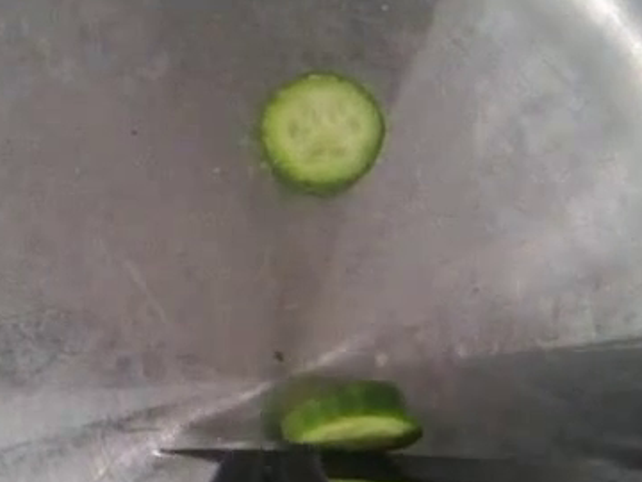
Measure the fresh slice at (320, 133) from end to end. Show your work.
Physical span ~ 2.8 cm
Edges: (268, 160), (377, 106)
Span in the image = sqrt((377 - 268)**2 + (160 - 106)**2) = 122 px
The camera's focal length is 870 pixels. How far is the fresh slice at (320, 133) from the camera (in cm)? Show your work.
Distance from the camera = focal length * physical span / span in the image = 870 * 2.8 / 122 = 20.0 cm
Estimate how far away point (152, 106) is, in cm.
18.7
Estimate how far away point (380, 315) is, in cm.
19.7
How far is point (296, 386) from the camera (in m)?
0.191
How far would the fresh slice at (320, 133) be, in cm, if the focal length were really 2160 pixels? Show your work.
Distance from the camera = focal length * physical span / span in the image = 2160 * 2.8 / 122 = 49.6 cm
